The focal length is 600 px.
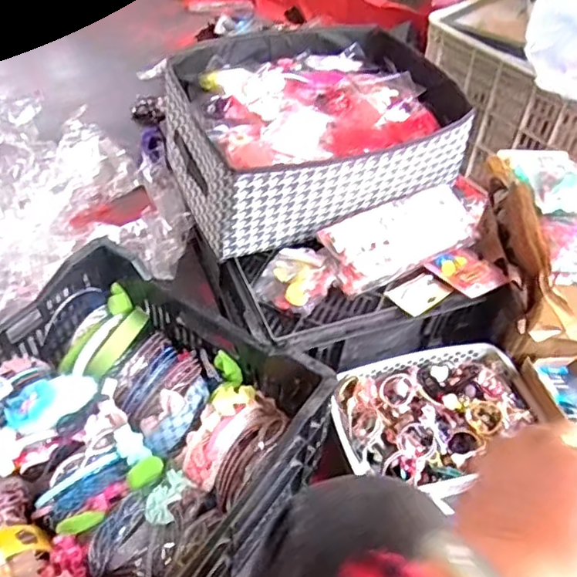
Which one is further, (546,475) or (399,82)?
(399,82)

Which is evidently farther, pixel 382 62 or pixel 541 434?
pixel 382 62

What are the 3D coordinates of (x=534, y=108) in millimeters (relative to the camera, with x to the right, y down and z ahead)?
(493, -360, 1202)

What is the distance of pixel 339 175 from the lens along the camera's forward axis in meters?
0.826

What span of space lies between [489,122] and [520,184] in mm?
471

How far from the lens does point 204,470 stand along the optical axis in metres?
0.726

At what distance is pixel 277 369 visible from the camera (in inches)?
30.31

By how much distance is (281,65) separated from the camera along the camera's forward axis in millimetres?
1055

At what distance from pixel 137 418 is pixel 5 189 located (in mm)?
616

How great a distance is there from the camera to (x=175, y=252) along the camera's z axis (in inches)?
44.24

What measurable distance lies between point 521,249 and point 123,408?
1.963 feet

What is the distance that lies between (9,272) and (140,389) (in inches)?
15.29

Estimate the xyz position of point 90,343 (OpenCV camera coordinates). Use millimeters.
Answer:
(-266, 74, 808)

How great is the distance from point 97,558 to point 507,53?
1127 millimetres

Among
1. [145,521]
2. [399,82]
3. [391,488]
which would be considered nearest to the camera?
[391,488]

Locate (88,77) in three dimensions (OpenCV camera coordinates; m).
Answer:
(-0.570, -0.600, 1.710)

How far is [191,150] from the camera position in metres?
0.892

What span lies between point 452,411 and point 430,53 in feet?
2.844

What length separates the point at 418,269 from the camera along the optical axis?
0.904 m

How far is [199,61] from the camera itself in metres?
0.982

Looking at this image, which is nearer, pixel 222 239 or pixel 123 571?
pixel 123 571

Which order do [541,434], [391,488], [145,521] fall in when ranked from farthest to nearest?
[145,521], [391,488], [541,434]

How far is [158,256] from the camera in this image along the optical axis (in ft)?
3.581
